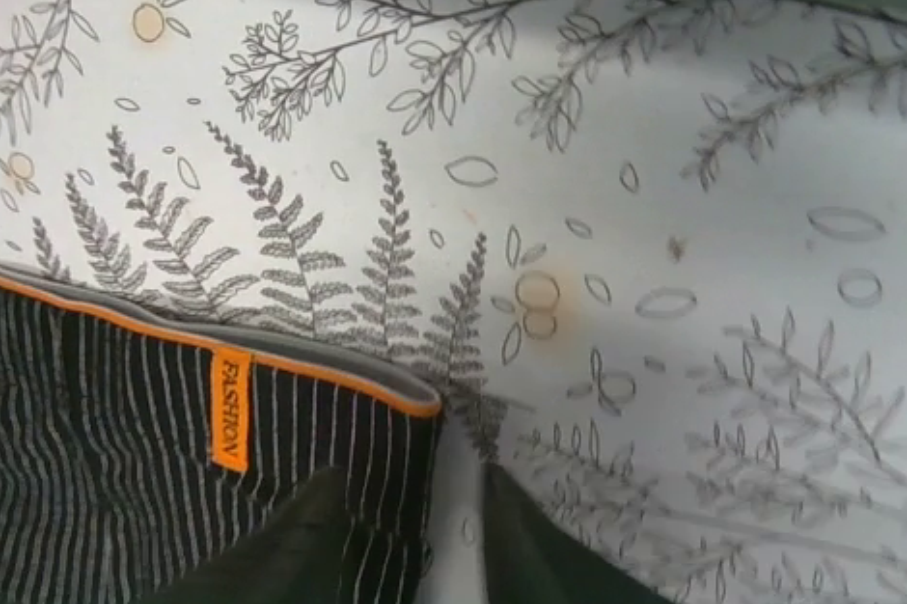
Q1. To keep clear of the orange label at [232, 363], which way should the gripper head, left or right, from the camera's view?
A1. Right

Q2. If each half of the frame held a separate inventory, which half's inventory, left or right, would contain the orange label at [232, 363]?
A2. Left

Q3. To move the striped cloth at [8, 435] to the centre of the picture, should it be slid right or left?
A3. Right

